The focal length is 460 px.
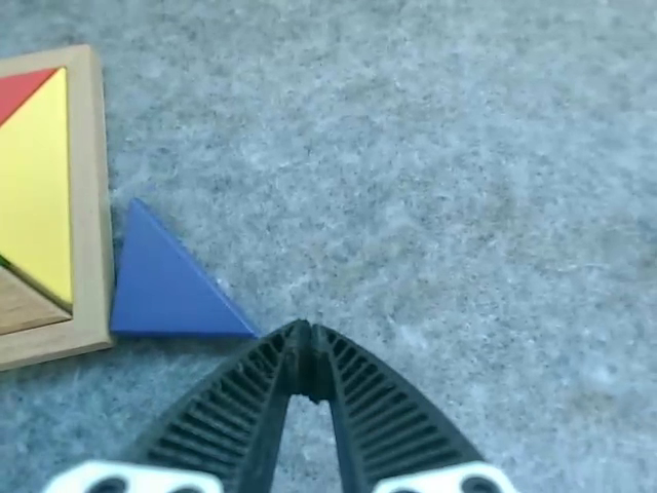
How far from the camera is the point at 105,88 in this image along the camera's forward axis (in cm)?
18.6

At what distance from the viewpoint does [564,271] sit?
0.530 feet

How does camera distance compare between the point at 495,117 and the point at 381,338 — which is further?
the point at 495,117

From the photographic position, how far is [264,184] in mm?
173

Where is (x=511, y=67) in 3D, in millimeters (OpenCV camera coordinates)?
(70, -74, 191)

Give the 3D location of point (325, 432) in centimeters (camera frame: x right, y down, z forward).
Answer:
(-0.5, 5.8, 14.5)

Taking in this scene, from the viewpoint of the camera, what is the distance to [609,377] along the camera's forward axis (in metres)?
0.150

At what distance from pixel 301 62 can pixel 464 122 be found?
0.233 ft

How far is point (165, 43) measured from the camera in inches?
7.64

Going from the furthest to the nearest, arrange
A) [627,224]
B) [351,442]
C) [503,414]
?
1. [627,224]
2. [503,414]
3. [351,442]

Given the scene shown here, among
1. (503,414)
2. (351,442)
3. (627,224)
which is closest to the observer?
(351,442)

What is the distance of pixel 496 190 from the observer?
172 millimetres

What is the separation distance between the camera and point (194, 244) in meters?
0.165

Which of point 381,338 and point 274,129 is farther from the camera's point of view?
point 274,129

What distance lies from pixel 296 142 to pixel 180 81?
55mm

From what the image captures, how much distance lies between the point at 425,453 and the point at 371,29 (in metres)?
0.172

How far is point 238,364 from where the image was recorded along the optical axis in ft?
0.348

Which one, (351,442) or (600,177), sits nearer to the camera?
(351,442)

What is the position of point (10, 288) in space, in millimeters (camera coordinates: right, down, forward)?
(-109, 14, 153)

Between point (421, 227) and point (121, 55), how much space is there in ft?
0.465

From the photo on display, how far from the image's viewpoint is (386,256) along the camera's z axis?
16.4cm

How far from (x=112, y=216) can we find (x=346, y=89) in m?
0.102

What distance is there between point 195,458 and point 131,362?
0.270ft
